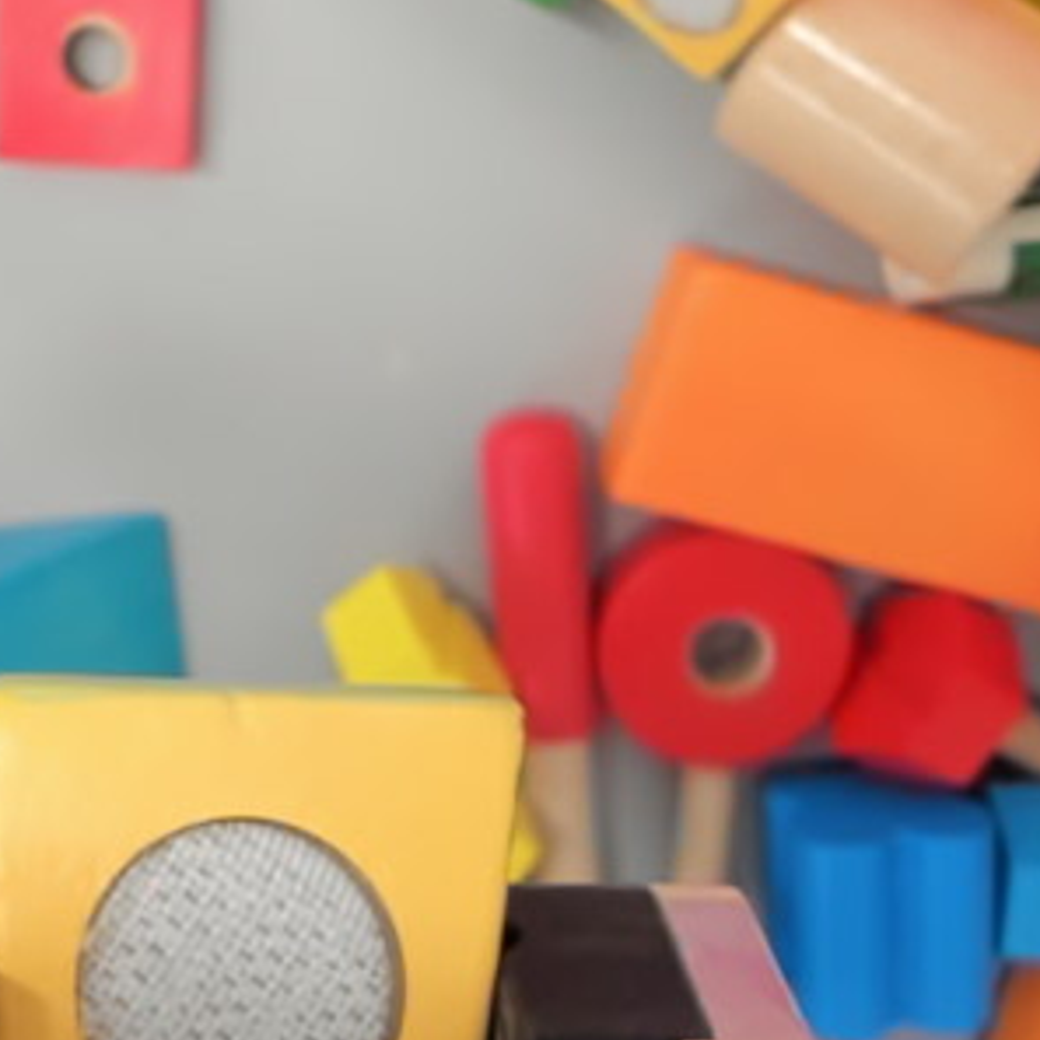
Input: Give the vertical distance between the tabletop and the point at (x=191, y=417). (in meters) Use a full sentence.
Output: Relative to the tabletop, the height of the point at (x=191, y=417) is 0.000 meters.
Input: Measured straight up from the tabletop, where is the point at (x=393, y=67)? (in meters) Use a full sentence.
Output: Measured up from the tabletop, the point at (x=393, y=67) is at 0.000 meters.
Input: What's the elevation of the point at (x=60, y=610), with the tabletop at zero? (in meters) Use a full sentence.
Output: Measured up from the tabletop, the point at (x=60, y=610) is at 0.021 meters.
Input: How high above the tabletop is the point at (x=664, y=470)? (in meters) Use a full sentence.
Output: Measured up from the tabletop, the point at (x=664, y=470) is at 0.021 meters.
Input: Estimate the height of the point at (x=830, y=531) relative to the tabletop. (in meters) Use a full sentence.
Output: Relative to the tabletop, the height of the point at (x=830, y=531) is 0.021 meters.
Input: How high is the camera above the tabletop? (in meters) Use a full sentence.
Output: The camera is 0.317 meters above the tabletop.
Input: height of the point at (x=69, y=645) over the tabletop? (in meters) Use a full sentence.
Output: Measured up from the tabletop, the point at (x=69, y=645) is at 0.021 meters.
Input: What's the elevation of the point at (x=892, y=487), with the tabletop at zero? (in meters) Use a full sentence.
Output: Relative to the tabletop, the height of the point at (x=892, y=487) is 0.021 meters.
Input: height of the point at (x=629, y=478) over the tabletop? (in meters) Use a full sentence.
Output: The point at (x=629, y=478) is 0.020 meters above the tabletop.
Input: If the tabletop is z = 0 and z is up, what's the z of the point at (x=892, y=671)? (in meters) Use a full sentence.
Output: Measured up from the tabletop, the point at (x=892, y=671) is at 0.021 meters.
